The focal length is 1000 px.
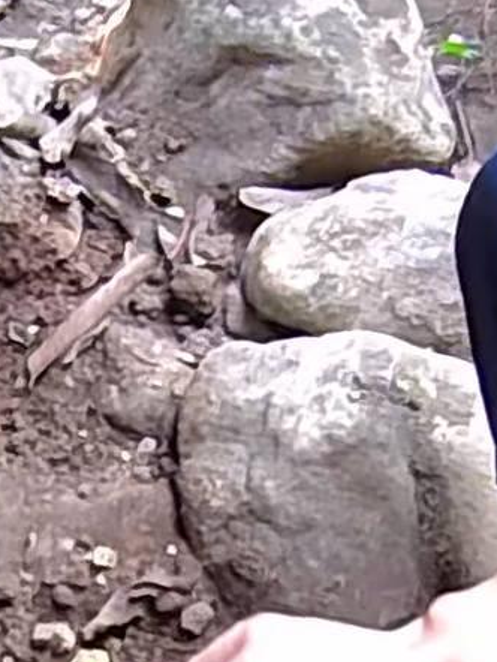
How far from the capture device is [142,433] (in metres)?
0.768

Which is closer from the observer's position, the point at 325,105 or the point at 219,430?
the point at 219,430

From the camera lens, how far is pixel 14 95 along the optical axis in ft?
2.963

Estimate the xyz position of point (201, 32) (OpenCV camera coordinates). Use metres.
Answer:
(-0.040, -0.257, 0.837)

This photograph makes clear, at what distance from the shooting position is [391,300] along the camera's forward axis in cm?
73.3

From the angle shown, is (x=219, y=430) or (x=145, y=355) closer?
(x=219, y=430)

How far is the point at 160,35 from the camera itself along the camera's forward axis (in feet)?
2.848

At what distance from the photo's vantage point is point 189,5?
0.842 meters

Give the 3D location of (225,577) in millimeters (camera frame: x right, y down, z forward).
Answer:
(-17, 164, 690)

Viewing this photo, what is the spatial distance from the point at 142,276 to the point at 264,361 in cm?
13.0

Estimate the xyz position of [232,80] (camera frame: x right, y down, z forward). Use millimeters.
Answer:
(-14, -217, 848)

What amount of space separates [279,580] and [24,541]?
186 mm

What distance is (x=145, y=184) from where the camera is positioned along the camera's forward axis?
84.4 cm

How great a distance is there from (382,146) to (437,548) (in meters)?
0.377

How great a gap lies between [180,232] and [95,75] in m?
0.226

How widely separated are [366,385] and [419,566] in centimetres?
11.4

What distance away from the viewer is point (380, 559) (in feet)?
2.095

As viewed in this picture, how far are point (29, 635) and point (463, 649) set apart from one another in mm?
374

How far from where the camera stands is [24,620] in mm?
686

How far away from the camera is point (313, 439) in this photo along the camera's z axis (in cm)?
66.0

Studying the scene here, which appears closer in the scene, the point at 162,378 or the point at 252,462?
the point at 252,462
